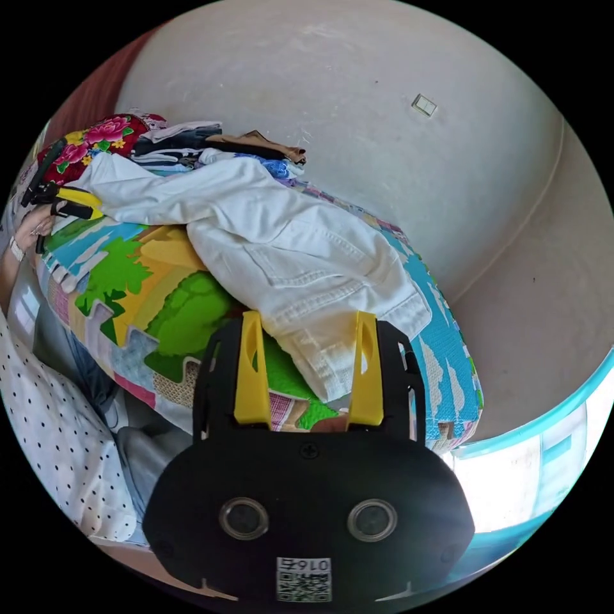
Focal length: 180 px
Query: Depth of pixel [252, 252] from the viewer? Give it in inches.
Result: Estimated at 10.7 inches.
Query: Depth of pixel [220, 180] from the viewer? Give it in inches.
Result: Estimated at 12.0 inches.
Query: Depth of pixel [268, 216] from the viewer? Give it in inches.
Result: Estimated at 11.3 inches.
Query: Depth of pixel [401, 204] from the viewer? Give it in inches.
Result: Estimated at 42.3 inches.
